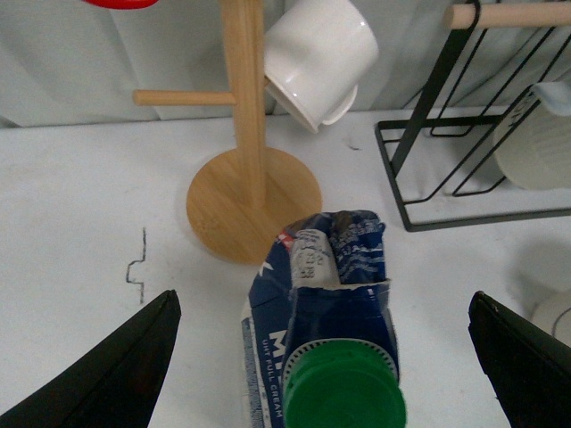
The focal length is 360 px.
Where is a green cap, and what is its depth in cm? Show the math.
Pixel: (342, 385)
Opposite edges: (285, 383), (397, 383)
Apparent span = 397 - 285 = 112 px
Real span ~ 2.7 cm
Distance = focal length * real span / apparent span = 360 * 2.7 / 112 = 8.7 cm
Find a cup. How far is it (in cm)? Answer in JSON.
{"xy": [322, 48], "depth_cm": 21.4}
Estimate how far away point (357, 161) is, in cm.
37.9
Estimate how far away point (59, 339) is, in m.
0.28
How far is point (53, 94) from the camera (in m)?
0.32
